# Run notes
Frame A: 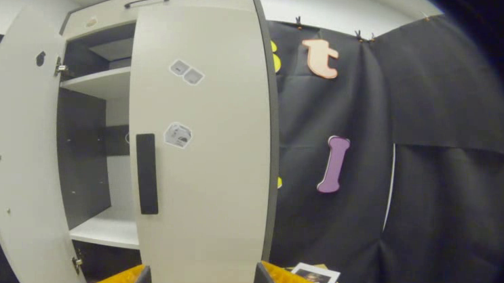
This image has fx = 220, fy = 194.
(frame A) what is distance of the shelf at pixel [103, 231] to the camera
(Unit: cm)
38.9 cm.
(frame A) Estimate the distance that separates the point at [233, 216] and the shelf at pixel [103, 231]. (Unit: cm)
33.2 cm.
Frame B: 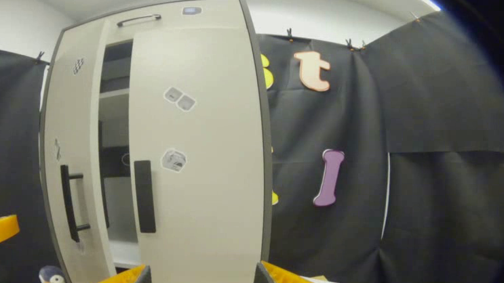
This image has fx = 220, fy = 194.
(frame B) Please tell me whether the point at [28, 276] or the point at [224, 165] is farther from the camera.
The point at [28, 276].
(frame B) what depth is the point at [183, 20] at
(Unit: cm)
42.9 cm.
